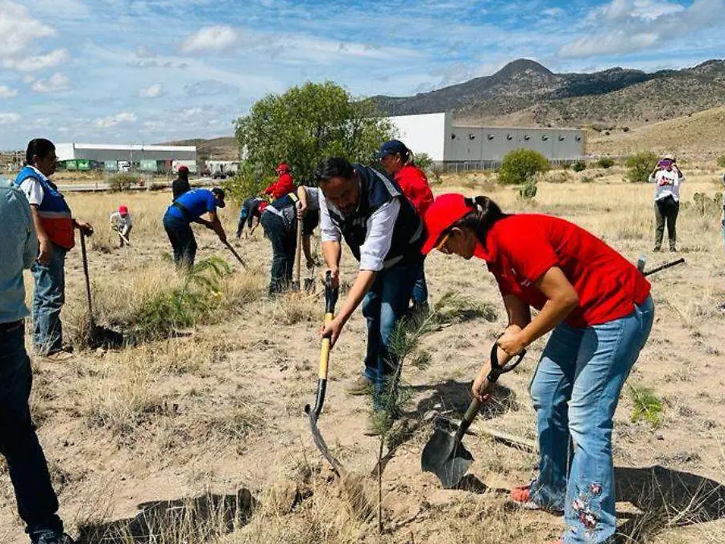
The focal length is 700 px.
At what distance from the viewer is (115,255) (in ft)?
40.2

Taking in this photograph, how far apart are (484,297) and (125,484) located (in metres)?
5.36

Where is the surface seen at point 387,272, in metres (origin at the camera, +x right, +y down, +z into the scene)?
(0.16, 0.00, 4.45)

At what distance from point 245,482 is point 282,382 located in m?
1.61

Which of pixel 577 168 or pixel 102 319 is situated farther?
pixel 577 168

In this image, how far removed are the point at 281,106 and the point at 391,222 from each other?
45.5 ft

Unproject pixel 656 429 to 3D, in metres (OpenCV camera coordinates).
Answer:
(1.82, 0.98, 4.35)

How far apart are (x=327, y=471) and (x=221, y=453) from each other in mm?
848

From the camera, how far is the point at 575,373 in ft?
9.68

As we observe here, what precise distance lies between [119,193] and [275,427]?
3187 centimetres

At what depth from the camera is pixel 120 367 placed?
543cm

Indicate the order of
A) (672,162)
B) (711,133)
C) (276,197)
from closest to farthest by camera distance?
1. (276,197)
2. (672,162)
3. (711,133)

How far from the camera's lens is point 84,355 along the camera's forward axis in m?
5.91

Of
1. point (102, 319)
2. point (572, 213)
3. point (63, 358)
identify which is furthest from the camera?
point (572, 213)

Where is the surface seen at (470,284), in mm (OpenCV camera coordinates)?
(1414, 158, 9158)

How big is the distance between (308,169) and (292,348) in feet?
38.4

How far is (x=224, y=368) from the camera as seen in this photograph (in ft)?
18.6

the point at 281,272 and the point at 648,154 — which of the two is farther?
the point at 648,154

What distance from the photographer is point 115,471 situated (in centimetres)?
393

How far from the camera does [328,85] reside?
17426 millimetres

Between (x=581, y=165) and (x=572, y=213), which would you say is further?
(x=581, y=165)

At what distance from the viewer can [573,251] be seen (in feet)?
8.97

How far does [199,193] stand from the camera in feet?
27.6
